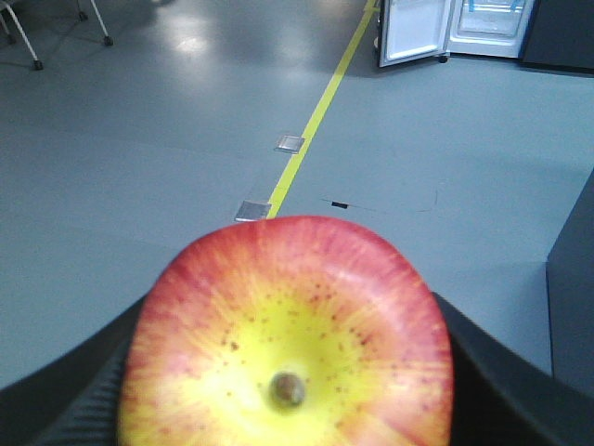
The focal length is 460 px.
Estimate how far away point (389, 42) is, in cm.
230.1
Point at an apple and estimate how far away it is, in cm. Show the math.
Position in the image: (290, 330)
Edges: (135, 331), (446, 331)
Size in pixels = 446 - 135 = 311 px
Physical size ≈ 6.2 cm
Depth = focal length · physical size / size in pixels = 460 · 6.2 / 311 = 9.2 cm
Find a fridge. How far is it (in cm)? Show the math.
Position in the image: (418, 28)
Edges: (379, 33), (524, 33)
Size in pixels = 524 - 379 = 145 px
Physical size ≈ 75.8 cm
Depth = focal length · physical size / size in pixels = 460 · 75.8 / 145 = 240.5 cm
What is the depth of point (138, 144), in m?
2.147
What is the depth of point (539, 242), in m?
1.581
